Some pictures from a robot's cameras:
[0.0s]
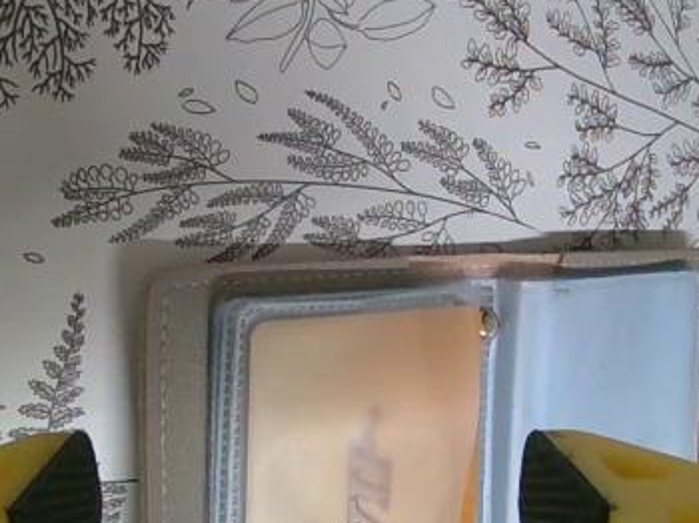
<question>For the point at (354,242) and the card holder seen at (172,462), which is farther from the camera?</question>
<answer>the point at (354,242)</answer>
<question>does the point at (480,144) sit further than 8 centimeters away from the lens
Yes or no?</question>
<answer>yes</answer>
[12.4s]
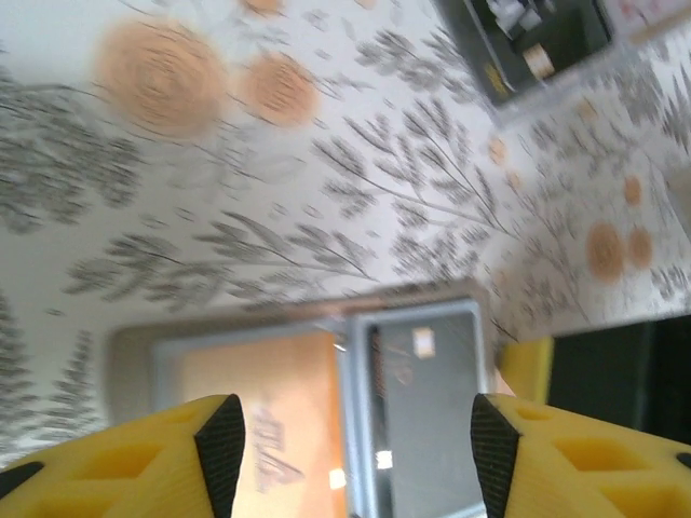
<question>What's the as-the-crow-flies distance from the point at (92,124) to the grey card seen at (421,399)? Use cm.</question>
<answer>approx. 15.8 centimeters</answer>
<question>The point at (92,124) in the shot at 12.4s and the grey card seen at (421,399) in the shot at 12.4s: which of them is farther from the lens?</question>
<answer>the grey card seen at (421,399) in the shot at 12.4s</answer>
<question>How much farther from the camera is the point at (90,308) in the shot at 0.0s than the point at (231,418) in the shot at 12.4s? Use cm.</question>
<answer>4.7 centimeters</answer>
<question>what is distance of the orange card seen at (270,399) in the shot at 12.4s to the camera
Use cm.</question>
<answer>approx. 14.5 centimeters</answer>
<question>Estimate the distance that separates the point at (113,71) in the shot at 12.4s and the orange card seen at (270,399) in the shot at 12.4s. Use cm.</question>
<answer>approx. 12.2 centimeters</answer>
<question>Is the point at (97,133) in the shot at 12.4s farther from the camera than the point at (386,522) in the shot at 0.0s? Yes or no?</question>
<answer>no</answer>
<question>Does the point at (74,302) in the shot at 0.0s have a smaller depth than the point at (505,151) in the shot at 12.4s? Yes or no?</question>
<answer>yes</answer>
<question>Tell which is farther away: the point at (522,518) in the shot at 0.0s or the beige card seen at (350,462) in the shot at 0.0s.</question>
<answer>the beige card seen at (350,462) in the shot at 0.0s</answer>
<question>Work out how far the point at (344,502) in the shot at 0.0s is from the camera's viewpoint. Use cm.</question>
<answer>approx. 15.4 centimeters</answer>
